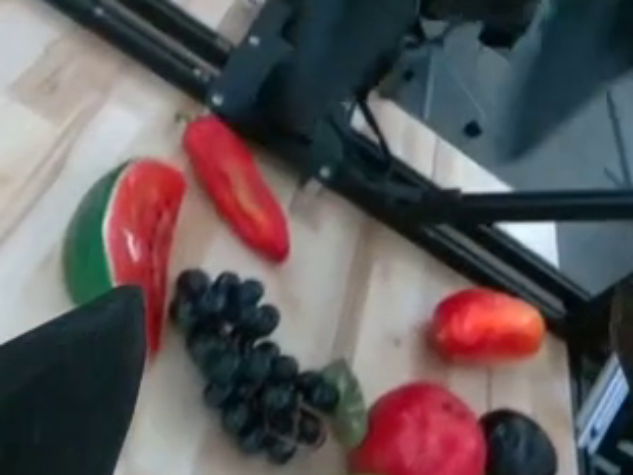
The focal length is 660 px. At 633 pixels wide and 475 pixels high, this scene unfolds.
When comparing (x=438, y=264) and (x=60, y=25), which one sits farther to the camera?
(x=438, y=264)

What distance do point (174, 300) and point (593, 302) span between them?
0.436 m

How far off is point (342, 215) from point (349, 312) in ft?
0.322

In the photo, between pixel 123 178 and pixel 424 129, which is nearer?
pixel 123 178

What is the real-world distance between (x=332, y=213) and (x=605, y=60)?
0.411 meters

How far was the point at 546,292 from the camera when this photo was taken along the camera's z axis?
0.673m

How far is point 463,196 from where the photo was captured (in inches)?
23.05

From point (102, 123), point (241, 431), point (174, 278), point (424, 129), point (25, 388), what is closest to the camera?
point (25, 388)

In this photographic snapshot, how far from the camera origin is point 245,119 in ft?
1.760

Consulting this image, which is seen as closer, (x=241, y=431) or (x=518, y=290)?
(x=241, y=431)

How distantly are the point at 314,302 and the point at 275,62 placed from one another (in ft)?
0.760

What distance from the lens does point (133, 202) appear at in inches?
16.23

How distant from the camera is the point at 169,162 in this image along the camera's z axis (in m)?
0.494

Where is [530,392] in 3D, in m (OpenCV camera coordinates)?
(0.189, 0.136, 0.588)

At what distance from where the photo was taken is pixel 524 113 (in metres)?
0.142

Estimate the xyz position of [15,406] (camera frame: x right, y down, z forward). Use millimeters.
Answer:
(-32, 18, 70)

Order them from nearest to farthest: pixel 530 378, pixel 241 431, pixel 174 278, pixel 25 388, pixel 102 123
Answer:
1. pixel 25 388
2. pixel 241 431
3. pixel 174 278
4. pixel 102 123
5. pixel 530 378

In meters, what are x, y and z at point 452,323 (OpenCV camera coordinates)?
(0.107, 0.066, 0.521)

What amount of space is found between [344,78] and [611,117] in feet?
13.223

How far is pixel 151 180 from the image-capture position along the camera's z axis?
43.3 centimetres

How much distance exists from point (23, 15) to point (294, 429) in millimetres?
365

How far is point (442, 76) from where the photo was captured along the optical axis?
2786 millimetres

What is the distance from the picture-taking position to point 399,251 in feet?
1.942
